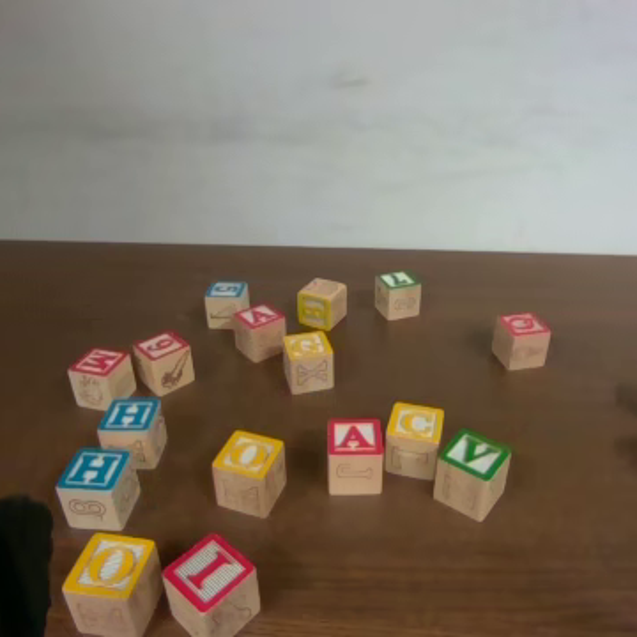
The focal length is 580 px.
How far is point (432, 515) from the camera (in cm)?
31.2
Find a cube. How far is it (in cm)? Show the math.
Location: (96, 487)
Opposite edges: (57, 489), (138, 489)
Apparent size = 138 - 57 = 81 px
Actual size: about 4.2 cm
Distance from the camera = focal length * actual size / apparent size = 580 * 4.2 / 81 = 30.1 cm
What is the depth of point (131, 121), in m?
0.580
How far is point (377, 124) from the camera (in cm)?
56.0
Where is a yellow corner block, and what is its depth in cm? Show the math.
Location: (108, 567)
Opposite edges: (76, 561), (143, 570)
Apparent size = sqrt((143 - 76)^2 + (570 - 561)^2) = 68 px
Actual size: about 3.1 cm
Distance from the camera = focal length * actual size / apparent size = 580 * 3.1 / 68 = 26.4 cm
